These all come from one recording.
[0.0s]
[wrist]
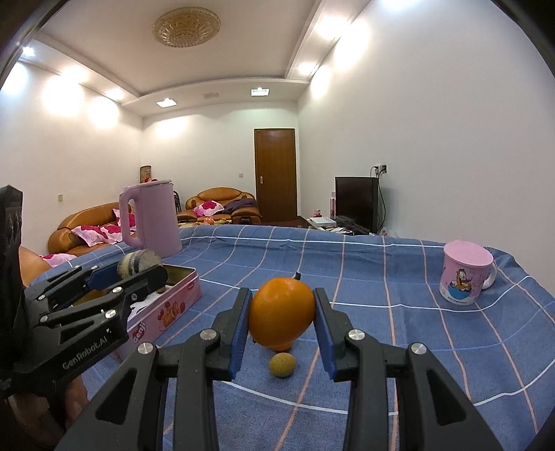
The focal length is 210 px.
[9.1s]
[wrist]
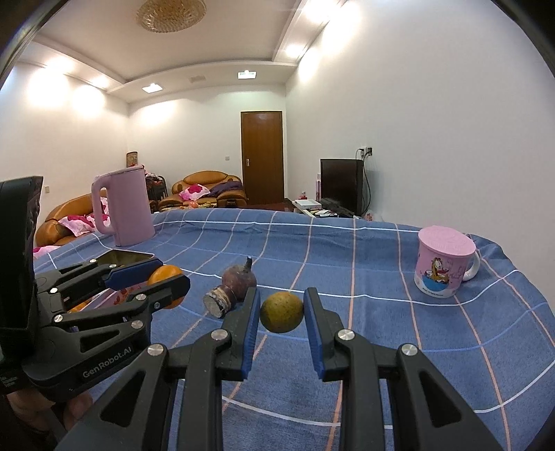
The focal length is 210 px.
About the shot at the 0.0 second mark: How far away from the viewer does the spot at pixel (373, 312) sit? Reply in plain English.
Roughly 0.9 ft.
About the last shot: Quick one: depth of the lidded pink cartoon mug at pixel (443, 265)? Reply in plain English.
Maybe 0.8 ft.
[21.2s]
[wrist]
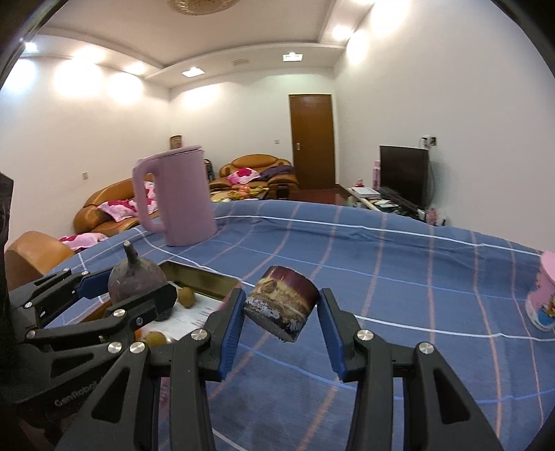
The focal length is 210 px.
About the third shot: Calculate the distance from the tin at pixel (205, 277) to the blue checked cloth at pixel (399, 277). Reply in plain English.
Estimated: 0.9 ft.
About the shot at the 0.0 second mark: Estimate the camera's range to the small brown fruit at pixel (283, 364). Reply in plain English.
Depth: 0.6 ft.
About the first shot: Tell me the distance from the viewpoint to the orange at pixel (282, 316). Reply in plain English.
Maybe 0.3 ft.
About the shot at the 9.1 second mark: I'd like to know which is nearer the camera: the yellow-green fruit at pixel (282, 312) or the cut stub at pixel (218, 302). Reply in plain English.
The yellow-green fruit is closer.
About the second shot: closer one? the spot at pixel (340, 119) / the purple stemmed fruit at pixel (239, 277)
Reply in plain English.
The purple stemmed fruit at pixel (239, 277) is nearer the lens.
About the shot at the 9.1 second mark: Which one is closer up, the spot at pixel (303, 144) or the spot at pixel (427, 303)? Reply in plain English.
Going with the spot at pixel (427, 303).
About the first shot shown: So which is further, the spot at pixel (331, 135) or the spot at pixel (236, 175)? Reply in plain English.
The spot at pixel (236, 175).
